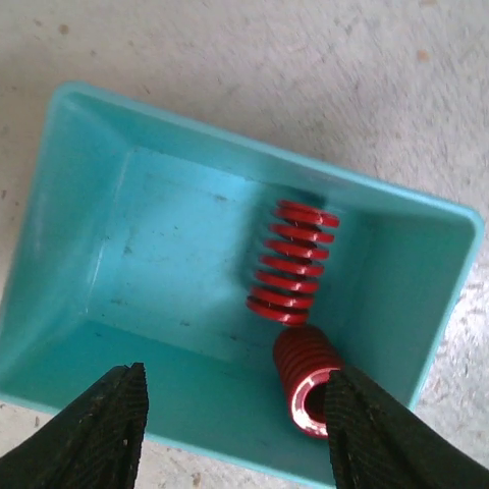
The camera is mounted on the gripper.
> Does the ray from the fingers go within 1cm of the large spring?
Nope.
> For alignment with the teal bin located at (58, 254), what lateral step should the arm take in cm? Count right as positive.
-7.1
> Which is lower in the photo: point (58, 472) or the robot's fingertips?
Point (58, 472).
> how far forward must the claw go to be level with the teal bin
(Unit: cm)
6.5
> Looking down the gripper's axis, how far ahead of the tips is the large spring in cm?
7.7
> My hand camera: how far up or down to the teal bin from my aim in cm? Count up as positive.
0.4
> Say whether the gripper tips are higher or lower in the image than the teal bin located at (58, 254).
Lower.
